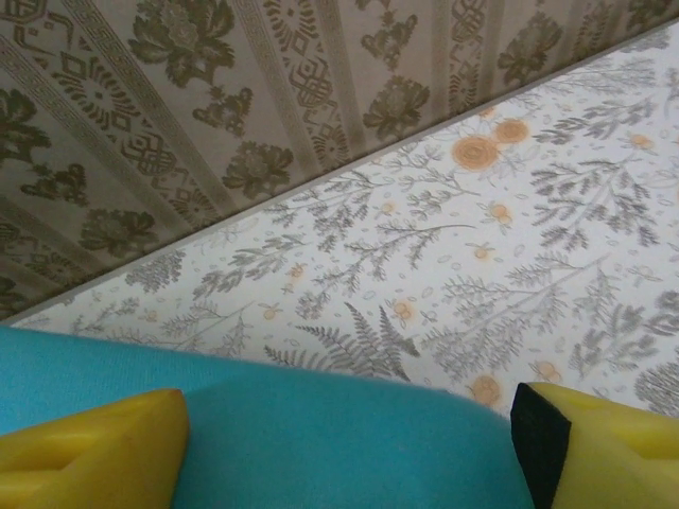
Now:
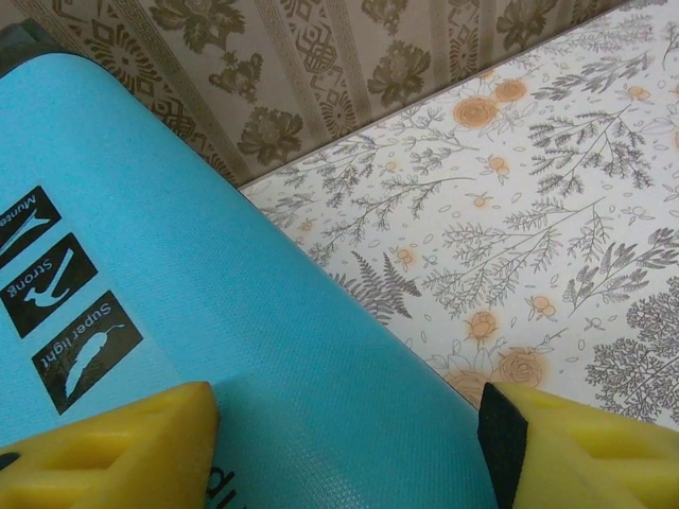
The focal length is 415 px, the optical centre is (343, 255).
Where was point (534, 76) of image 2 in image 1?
[535, 117]
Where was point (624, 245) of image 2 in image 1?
[631, 308]
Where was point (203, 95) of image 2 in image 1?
[186, 130]
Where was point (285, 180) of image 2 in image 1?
[273, 218]
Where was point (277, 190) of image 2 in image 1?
[264, 229]
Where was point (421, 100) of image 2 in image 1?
[418, 134]
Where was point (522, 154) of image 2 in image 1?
[524, 202]
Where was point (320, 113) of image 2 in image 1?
[312, 147]
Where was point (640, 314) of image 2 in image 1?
[648, 385]
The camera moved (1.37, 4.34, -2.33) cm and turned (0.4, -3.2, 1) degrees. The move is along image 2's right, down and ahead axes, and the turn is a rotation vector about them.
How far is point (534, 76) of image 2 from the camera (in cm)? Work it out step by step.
In image 1: (535, 117)
Lens distortion: small
Corrected for the turn = (535, 117) rotated by (-0.4, 3.2, -1) degrees = (561, 113)
Shift in y = 113 - 76 = 37 px
Pixels from centre = 113 - 255 = -142 px
Depth = (focal length * move down - pixels from centre * move ahead) / shift = (415 * 4.34 - (-142) * (-2.33)) / 37 = (1801.1 - 330.86) / 37 = 1470.24 / 37 = 39.7 cm
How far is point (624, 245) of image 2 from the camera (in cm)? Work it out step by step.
In image 1: (631, 308)
Lens distortion: small
Corrected for the turn = (631, 308) rotated by (-0.4, 3.2, -1) degrees = (668, 308)
Shift in y = 308 - 245 = 63 px
Pixels from centre = 308 - 255 = 53 px
Depth = (focal length * move down - pixels from centre * move ahead) / shift = (415 * 4.34 - 53 * (-2.33)) / 63 = (1801.1 - (-123.49)) / 63 = 1924.59 / 63 = 30.5 cm
